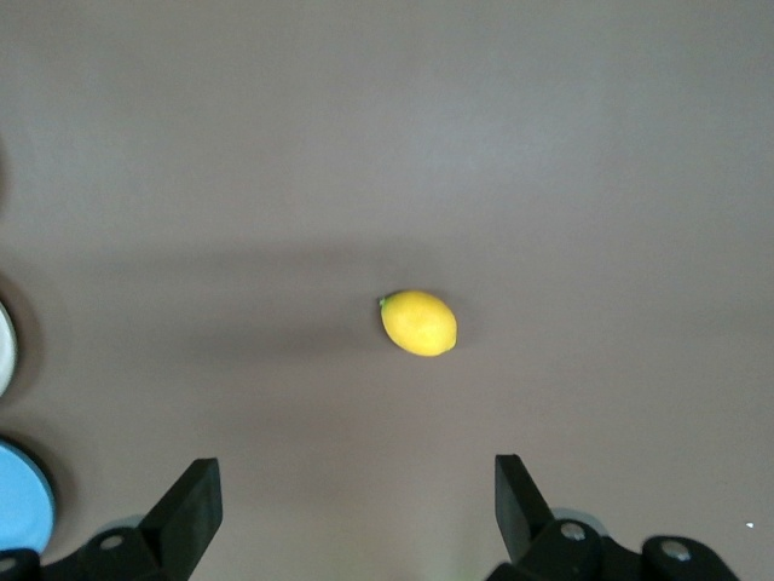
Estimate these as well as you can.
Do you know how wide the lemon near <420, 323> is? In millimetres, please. 79mm
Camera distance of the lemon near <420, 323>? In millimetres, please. 502mm
